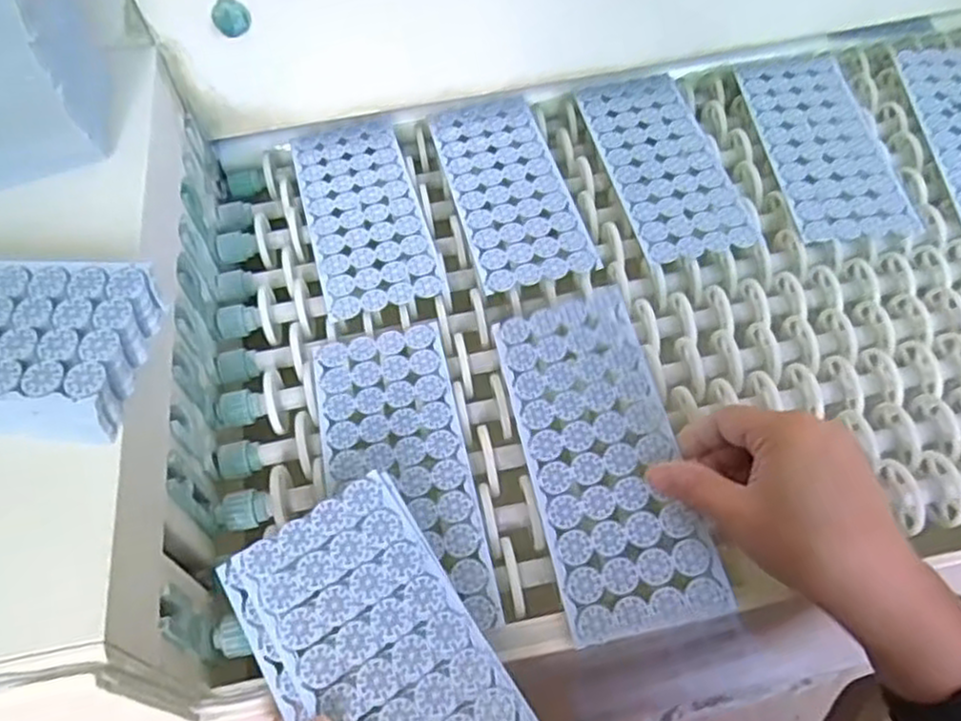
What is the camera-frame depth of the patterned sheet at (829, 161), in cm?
54.4
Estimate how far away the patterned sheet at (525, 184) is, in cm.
53.6
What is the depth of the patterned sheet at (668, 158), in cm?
54.2
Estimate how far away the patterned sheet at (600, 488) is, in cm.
40.7
